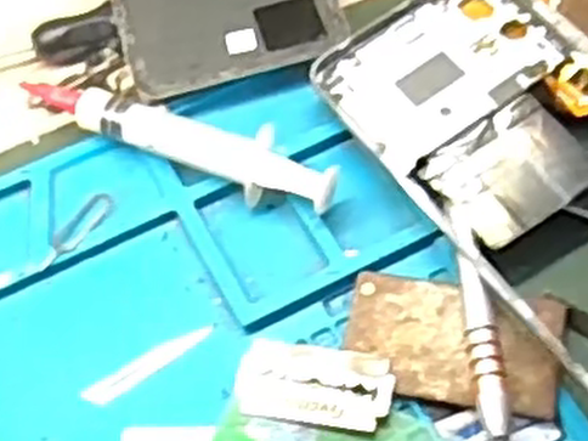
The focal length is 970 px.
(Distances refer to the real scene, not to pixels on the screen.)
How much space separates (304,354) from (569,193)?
9.2cm

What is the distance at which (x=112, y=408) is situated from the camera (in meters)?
0.275

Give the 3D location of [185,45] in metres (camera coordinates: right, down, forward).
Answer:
(-0.037, -0.059, 0.330)

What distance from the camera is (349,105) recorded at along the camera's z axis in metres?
0.312

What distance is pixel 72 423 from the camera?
27.3 centimetres

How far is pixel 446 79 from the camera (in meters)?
0.311

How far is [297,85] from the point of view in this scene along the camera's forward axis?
12.68 inches

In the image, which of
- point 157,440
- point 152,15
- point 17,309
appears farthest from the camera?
point 152,15

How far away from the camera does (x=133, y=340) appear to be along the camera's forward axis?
28.7cm

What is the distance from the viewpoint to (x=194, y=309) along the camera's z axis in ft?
0.951

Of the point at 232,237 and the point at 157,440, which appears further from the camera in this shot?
the point at 232,237

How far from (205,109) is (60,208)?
5.7 cm

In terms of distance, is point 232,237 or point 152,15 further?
point 152,15

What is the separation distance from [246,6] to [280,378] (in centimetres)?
13.6

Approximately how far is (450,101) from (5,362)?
6.16 inches

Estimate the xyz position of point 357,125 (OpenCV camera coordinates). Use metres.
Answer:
(0.020, -0.030, 0.308)

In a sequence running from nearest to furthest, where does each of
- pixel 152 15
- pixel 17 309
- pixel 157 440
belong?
pixel 157 440
pixel 17 309
pixel 152 15

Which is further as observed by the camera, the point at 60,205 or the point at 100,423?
the point at 60,205

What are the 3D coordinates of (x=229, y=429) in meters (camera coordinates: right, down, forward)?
(-0.018, 0.058, 0.266)

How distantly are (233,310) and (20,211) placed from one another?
0.080 m

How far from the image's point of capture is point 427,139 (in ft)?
0.992

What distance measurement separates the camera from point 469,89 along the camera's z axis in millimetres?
307

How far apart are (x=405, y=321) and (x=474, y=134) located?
65 mm
